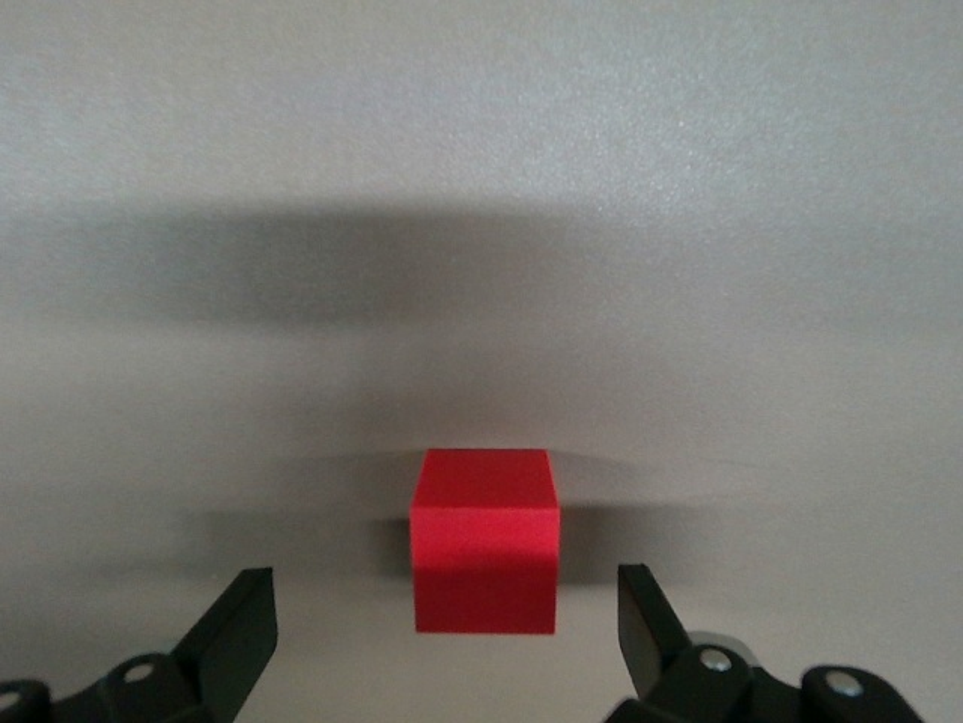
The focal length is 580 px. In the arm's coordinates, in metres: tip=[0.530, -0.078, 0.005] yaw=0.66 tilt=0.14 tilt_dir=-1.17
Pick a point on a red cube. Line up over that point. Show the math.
Red cube: at (486, 518)
Going straight down, the gripper lands at: (446, 576)
Error right in the image ~ 0.011 m
Error up in the image ~ 0.029 m
Image right, in the arm's axes = (cos(yaw), sin(yaw)) = (cos(0.66), sin(0.66)) = (0.790, 0.613)
Image up, in the arm's axes = (-sin(yaw), cos(yaw)) = (-0.613, 0.790)
Move = error right * image right + error up * image up = 0.011 * (0.790, 0.613) + 0.029 * (-0.613, 0.790) = (-0.009, 0.030) m
Target = tip + move = (0.530, -0.078) + (-0.009, 0.030) = (0.521, -0.048) m
Distance to move = sqrt((-0.009)**2 + 0.030**2) = 0.031 m
Lined up to begin with (within 0.02 m)? 0.031 >= 0.02, so no
